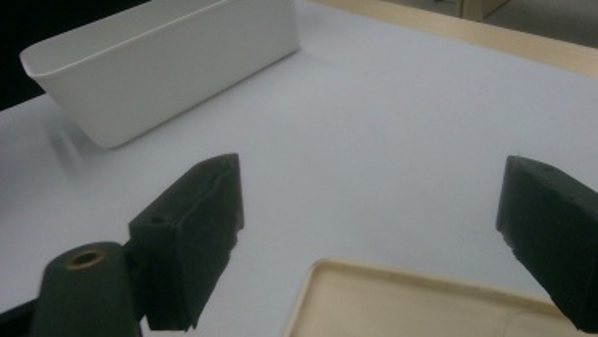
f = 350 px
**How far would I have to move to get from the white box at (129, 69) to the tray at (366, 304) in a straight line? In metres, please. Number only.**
0.296

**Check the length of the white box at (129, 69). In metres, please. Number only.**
0.261

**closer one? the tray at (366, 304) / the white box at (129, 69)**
tray

